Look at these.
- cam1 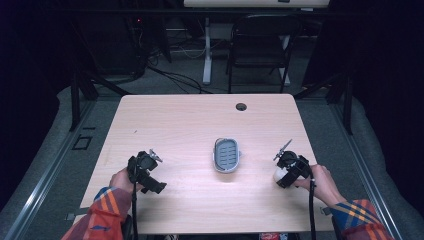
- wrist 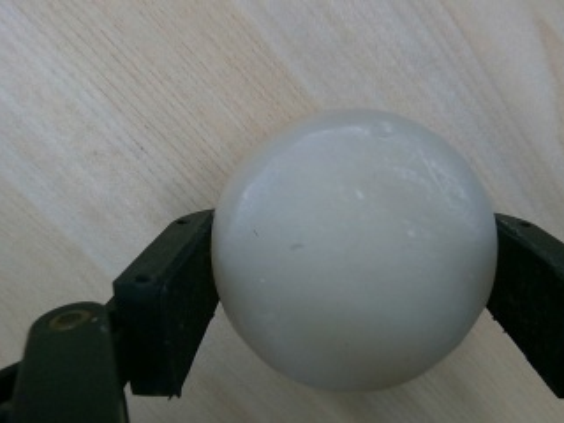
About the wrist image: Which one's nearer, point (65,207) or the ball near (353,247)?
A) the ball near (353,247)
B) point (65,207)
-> A
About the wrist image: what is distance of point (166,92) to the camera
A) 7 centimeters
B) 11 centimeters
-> B
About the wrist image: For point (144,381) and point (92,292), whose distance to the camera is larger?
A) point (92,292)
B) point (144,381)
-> A
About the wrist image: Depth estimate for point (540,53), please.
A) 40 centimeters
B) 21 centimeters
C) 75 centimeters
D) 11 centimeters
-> D
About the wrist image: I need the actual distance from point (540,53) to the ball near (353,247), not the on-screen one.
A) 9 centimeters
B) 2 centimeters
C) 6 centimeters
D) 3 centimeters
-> A
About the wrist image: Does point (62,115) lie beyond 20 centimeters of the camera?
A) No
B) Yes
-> A
